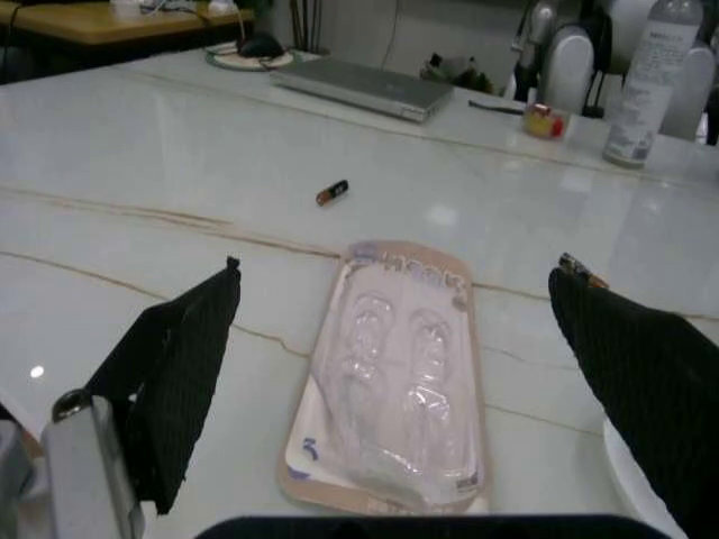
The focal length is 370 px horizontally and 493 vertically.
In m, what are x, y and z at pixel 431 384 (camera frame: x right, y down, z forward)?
(0.045, 0.050, 0.220)

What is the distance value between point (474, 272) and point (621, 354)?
0.223 m

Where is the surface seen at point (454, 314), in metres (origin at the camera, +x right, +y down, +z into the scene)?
(0.071, 0.022, 0.264)

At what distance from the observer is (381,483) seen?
0.577 feet

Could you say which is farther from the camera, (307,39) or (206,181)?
(307,39)

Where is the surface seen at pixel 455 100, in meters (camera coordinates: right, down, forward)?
(0.186, -0.245, 0.680)

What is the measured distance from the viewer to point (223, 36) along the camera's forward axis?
1.508 metres

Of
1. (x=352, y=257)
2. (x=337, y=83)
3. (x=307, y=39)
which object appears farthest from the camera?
(x=307, y=39)

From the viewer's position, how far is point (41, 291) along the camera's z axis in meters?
0.262

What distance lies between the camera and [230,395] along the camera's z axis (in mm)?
212

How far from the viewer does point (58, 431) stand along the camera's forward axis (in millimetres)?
63

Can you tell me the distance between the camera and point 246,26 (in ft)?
5.288

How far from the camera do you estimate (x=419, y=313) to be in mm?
261

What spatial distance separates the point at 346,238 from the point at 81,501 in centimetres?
28.3

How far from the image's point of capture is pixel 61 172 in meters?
0.388

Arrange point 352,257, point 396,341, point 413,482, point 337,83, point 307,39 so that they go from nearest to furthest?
point 413,482, point 396,341, point 352,257, point 337,83, point 307,39

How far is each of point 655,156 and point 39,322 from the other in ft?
2.436

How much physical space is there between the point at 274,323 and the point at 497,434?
15.1cm

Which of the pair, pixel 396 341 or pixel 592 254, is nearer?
pixel 396 341

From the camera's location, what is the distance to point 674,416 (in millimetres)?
75

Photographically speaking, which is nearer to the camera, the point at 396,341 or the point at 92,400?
the point at 92,400

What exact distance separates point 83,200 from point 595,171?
608mm

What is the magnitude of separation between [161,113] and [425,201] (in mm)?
409
